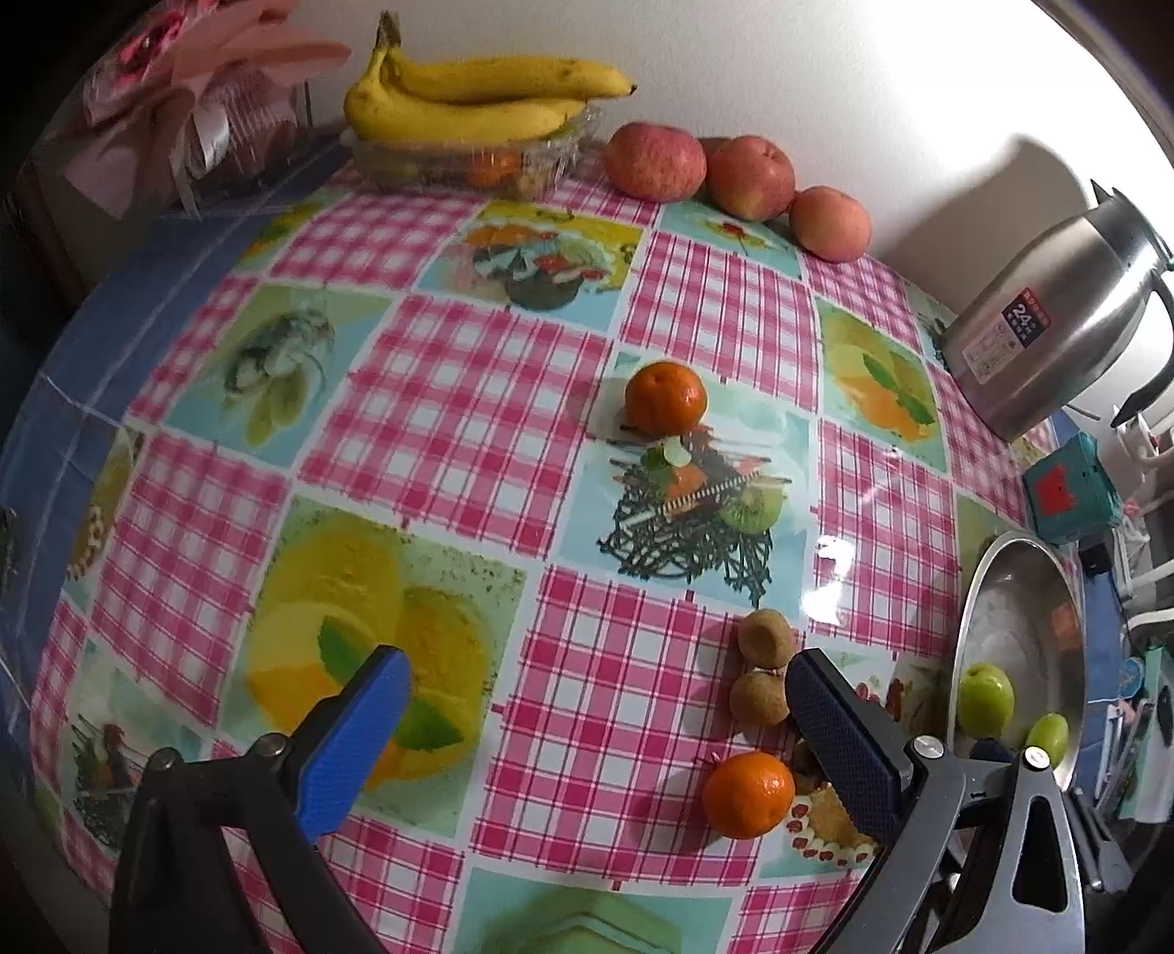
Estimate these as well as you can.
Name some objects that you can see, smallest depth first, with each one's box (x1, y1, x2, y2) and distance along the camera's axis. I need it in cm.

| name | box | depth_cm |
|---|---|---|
| brown round fruit | [729, 671, 789, 728] | 15.6 |
| brown round fruit | [737, 609, 796, 669] | 16.5 |
| orange tangerine | [466, 149, 522, 189] | 24.4 |
| clear plastic container | [342, 106, 599, 200] | 24.5 |
| red apple | [602, 123, 707, 203] | 25.2 |
| red apple | [707, 136, 795, 221] | 26.4 |
| brown round fruit | [789, 186, 872, 263] | 27.0 |

